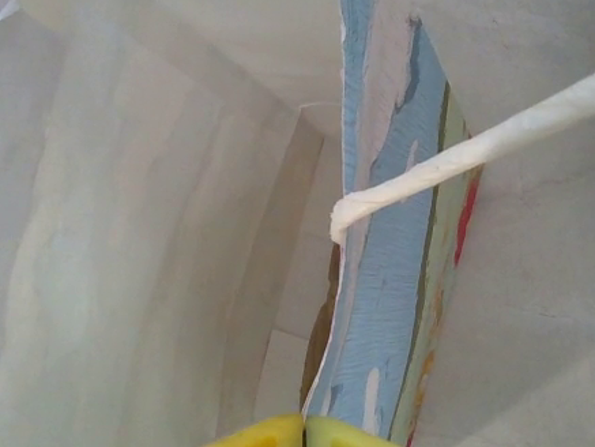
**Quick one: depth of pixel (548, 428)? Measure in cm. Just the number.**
30.5

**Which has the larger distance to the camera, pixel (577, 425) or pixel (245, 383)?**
pixel (245, 383)

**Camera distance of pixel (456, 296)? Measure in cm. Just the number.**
33.4

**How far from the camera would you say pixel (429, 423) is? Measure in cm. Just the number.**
32.9

